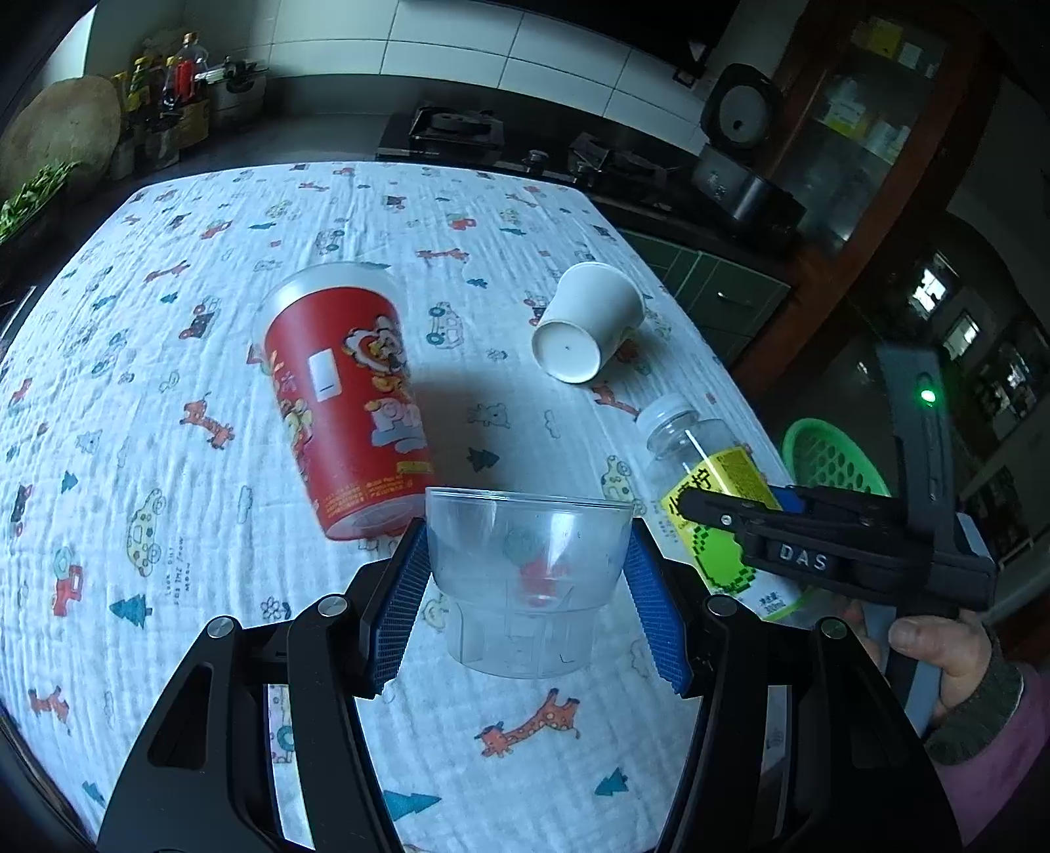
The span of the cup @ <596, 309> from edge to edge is 59mm.
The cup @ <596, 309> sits 274mm from the camera.
